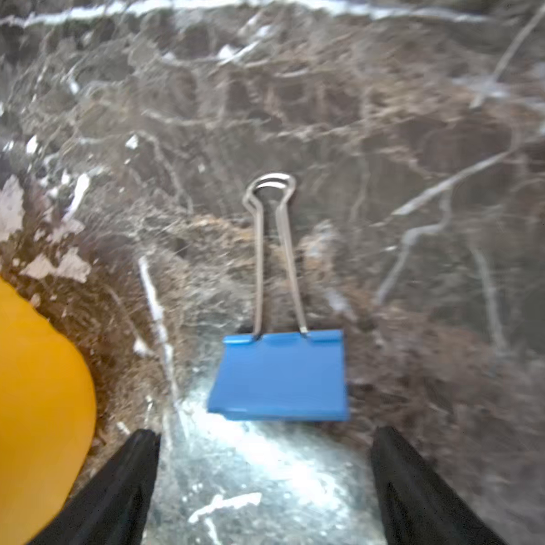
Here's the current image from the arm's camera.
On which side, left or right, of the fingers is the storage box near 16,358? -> The storage box near 16,358? left.
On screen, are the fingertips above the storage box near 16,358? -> No.
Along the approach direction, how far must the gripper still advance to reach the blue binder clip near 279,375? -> 2.5 cm from the fingertips.
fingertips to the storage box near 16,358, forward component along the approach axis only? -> Roughly 3.2 cm.
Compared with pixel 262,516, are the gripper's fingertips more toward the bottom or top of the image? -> The gripper's fingertips are nearer the top of the image than pixel 262,516.
